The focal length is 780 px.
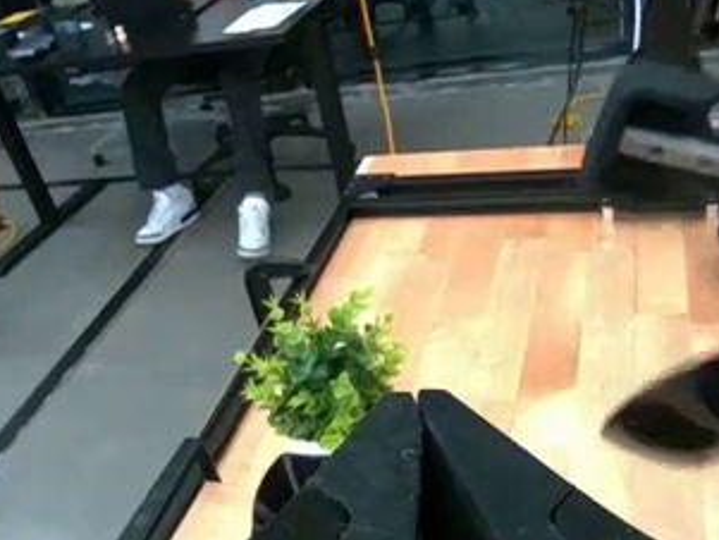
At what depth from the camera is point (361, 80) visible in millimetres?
3579

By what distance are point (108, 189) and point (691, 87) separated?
120.99 inches

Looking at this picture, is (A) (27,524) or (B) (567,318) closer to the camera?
(B) (567,318)

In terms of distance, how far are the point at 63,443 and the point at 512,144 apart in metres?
1.814

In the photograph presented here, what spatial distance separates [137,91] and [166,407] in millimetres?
1089

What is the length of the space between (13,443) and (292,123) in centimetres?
156.7

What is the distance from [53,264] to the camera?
266.9 cm

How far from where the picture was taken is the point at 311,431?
0.545 metres

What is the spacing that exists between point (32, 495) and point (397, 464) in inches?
72.99

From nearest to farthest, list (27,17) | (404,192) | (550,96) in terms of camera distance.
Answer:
(404,192) < (27,17) < (550,96)

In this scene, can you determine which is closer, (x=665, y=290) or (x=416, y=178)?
(x=665, y=290)

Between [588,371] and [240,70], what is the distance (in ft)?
5.906

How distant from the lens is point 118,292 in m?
2.398

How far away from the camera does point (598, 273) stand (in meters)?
0.784

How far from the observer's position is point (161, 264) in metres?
2.532

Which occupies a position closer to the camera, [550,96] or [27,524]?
[27,524]

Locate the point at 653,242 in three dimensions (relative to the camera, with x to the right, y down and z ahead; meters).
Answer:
(0.306, -0.028, 0.812)

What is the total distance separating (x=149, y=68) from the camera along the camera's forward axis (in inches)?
95.18

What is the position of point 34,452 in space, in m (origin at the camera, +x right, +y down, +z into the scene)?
(-0.787, 0.443, 1.836)

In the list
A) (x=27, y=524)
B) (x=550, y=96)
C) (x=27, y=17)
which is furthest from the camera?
(x=550, y=96)

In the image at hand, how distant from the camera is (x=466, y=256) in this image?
0.855m

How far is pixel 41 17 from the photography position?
2.642 meters

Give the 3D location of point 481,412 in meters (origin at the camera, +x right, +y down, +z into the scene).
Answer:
(0.101, 0.119, 0.644)
